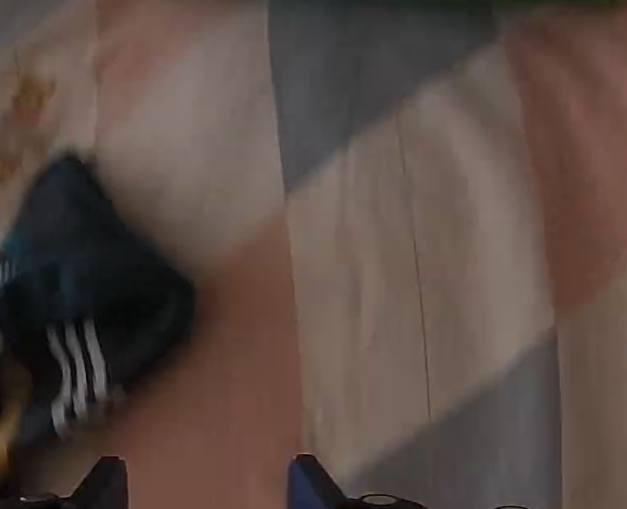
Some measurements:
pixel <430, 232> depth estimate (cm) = 21.9
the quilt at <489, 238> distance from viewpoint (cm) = 21.2
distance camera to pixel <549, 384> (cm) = 19.5
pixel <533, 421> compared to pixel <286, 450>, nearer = pixel <533, 421>
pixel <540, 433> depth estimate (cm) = 19.3
